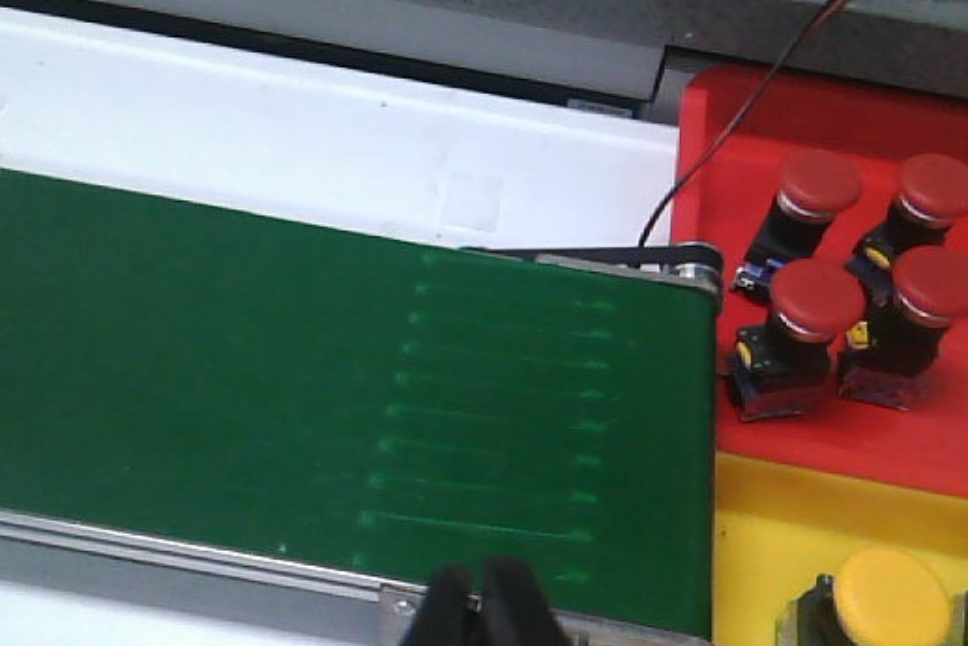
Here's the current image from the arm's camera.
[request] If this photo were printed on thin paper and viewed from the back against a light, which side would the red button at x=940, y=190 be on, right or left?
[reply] Left.
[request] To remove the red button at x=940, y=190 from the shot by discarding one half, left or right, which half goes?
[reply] Right.
